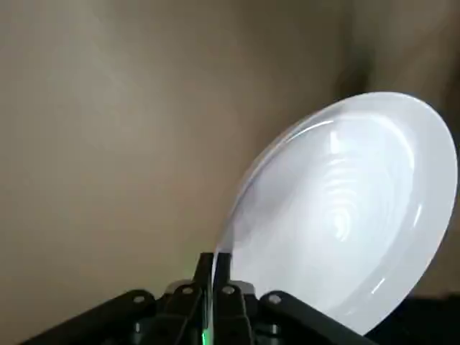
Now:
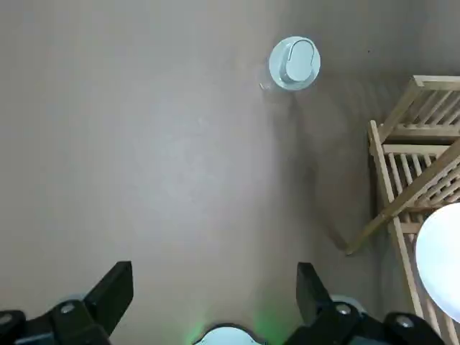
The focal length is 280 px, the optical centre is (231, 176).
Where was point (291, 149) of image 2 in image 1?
[367, 51]
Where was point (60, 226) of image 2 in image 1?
out of view
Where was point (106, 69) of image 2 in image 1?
out of view
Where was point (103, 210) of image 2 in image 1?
[38, 161]
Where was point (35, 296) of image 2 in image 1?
out of view
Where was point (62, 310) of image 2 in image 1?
on the gripper
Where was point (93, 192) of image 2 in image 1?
[8, 130]
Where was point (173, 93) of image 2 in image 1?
out of view
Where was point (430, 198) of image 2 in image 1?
out of view
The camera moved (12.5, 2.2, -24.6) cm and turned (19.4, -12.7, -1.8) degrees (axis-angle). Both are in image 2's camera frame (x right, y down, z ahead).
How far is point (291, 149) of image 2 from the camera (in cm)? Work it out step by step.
Match in image 1: (367, 51)
Lens distortion: small
With the camera's turn undone = (367, 51) rotated by (-19.4, 12.7, 1.8) degrees = (440, 149)
Shift in x = 440 - 291 = 149 px
Pixels from centre = 440 - 231 = 209 px
Depth = (focal length * move right - pixels from centre * move ahead) / shift = (280 * 12.5 - 209 * (-24.6)) / 149 = (3500 - (-5141.4)) / 149 = 8641.4 / 149 = 58.0 cm
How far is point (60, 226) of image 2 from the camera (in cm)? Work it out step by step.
Match in image 1: out of view, so can't triangulate
Estimated depth: about 63.4 cm
